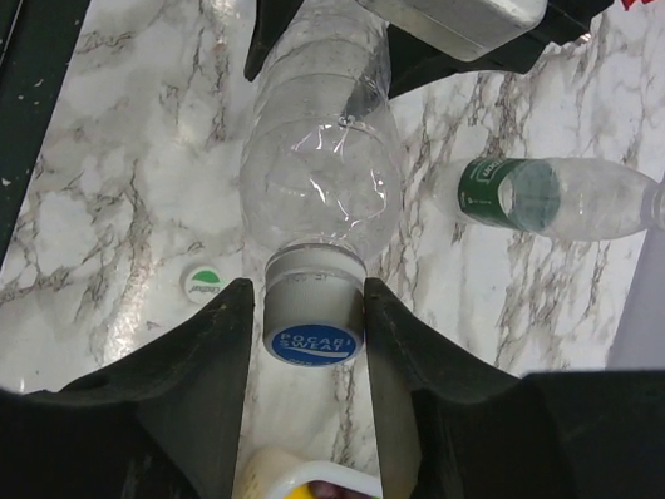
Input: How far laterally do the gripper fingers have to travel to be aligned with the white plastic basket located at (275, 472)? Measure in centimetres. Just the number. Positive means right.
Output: -3.3
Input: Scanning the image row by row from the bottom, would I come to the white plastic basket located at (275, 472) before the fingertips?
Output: yes
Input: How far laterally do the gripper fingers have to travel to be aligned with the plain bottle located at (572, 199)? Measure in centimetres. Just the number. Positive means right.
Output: 18.1
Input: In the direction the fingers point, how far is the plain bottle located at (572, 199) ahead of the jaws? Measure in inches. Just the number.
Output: 6.1
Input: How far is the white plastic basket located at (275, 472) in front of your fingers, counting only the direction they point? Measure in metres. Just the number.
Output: 0.015
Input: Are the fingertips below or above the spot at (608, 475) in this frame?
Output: above
